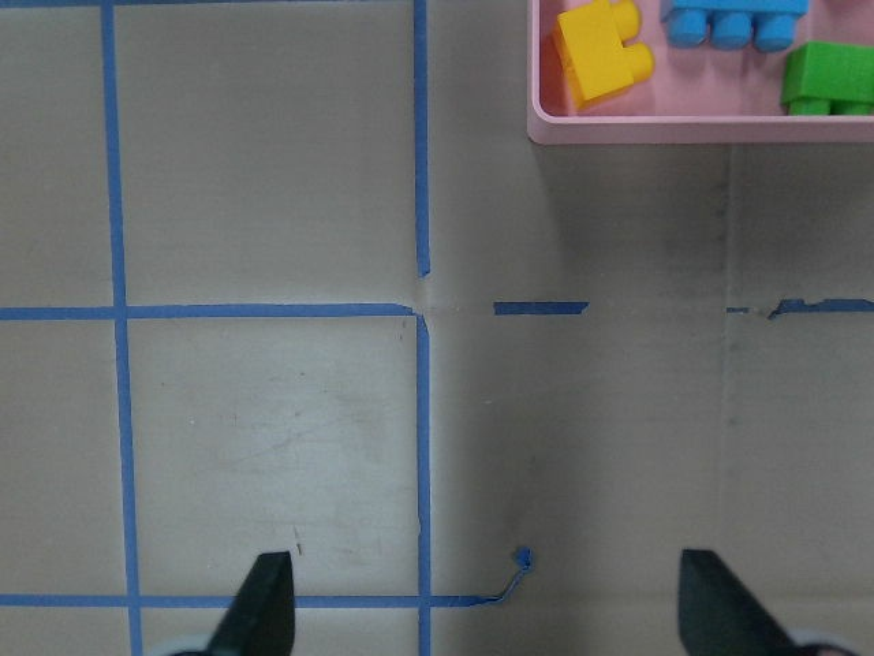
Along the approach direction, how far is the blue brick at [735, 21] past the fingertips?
Approx. 31.7 cm
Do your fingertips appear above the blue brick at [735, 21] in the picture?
No
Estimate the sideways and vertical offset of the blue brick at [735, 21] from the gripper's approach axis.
Right 19.3 cm, then up 24.2 cm
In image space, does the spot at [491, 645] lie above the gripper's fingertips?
No
